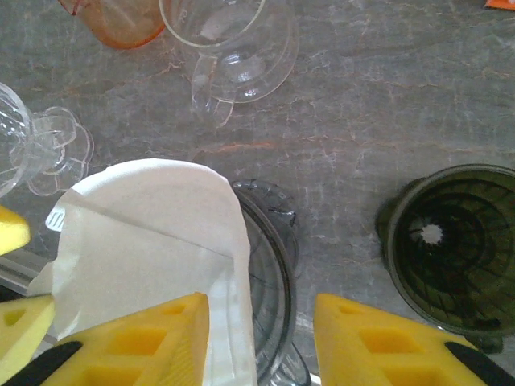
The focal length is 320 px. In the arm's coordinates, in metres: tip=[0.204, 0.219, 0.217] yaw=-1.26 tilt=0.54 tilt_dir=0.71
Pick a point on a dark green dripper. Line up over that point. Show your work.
Dark green dripper: at (455, 249)
Spot straight below the gripper: (280, 281)
Gap right in the image: about 0.118 m
Gap up in the image: about -0.009 m, after correcting for the viewing angle (in raw pixels, the point is above the landing spot)
Image right, in the arm's axes = (cos(yaw), sin(yaw)) = (cos(-1.26), sin(-1.26)) = (0.306, -0.952)
Image up, in the arm's axes = (-sin(yaw), cos(yaw)) = (0.952, 0.306)
Move = gap right * image right + gap up * image up = 0.118 * (0.306, -0.952) + (-0.009) * (0.952, 0.306) = (0.028, -0.115) m
Target = tip + move = (0.204, 0.219) + (0.028, -0.115) = (0.232, 0.104) m
Length of the move = sqrt(0.028^2 + (-0.115)^2) = 0.118 m
Lined up to begin with (within 0.02 m)? 0.118 >= 0.02, so no
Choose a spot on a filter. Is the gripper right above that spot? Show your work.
Filter: at (145, 249)
Spot straight below the gripper: (280, 281)
Gap right in the image: about -0.070 m
Gap up in the image: about 0.009 m
Image right, in the arm's axes = (cos(yaw), sin(yaw)) = (cos(-1.26), sin(-1.26)) = (0.306, -0.952)
Image up, in the arm's axes = (-sin(yaw), cos(yaw)) = (0.952, 0.306)
Move = gap right * image right + gap up * image up = -0.070 * (0.306, -0.952) + 0.009 * (0.952, 0.306) = (-0.013, 0.069) m
Target = tip + move = (0.204, 0.219) + (-0.013, 0.069) = (0.191, 0.288) m
Length of the move = sqrt((-0.013)^2 + 0.069^2) = 0.070 m
Lined up (within 0.02 m)? 0.070 >= 0.02, so no
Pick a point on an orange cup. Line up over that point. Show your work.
Orange cup: at (112, 19)
Spot straight below the gripper: (280, 281)
Gap right in the image: about -0.207 m
Gap up in the image: about 0.227 m
Image right, in the arm's axes = (cos(yaw), sin(yaw)) = (cos(-1.26), sin(-1.26)) = (0.306, -0.952)
Image up, in the arm's axes = (-sin(yaw), cos(yaw)) = (0.952, 0.306)
Move = gap right * image right + gap up * image up = -0.207 * (0.306, -0.952) + 0.227 * (0.952, 0.306) = (0.153, 0.267) m
Target = tip + move = (0.204, 0.219) + (0.153, 0.267) = (0.357, 0.486) m
Length of the move = sqrt(0.153^2 + 0.267^2) = 0.308 m
Lined up to begin with (within 0.02 m)? 0.308 >= 0.02, so no
